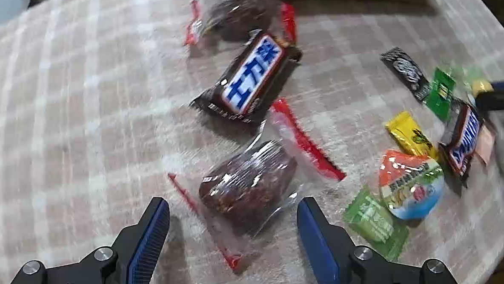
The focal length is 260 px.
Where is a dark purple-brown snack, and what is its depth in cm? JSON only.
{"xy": [249, 184], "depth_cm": 12.4}
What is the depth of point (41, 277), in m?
0.056
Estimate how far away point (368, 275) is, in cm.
6.4
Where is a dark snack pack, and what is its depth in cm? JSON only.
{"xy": [402, 65], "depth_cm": 17.2}
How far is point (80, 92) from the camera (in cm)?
16.6
